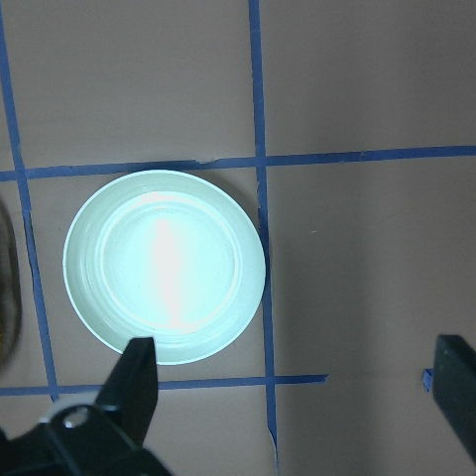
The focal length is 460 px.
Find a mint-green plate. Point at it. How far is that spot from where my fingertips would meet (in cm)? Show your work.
Where the fingertips would meet: at (294, 349), depth ≈ 15.9 cm
Mint-green plate: at (164, 267), depth ≈ 47.3 cm
Forward = object depth − fingertip depth = 47.3 − 15.9 = 31.4 cm
Right of the fingertips ≈ -11.0 cm
Down from the fingertips ≈ -0.7 cm
Distance = √(forward² + right² + down²) = √(31.4² + (-11.0)² + (-0.7)²) = 33.3 cm
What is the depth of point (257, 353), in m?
0.501
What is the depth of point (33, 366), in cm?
50.3
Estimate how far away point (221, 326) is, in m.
0.479
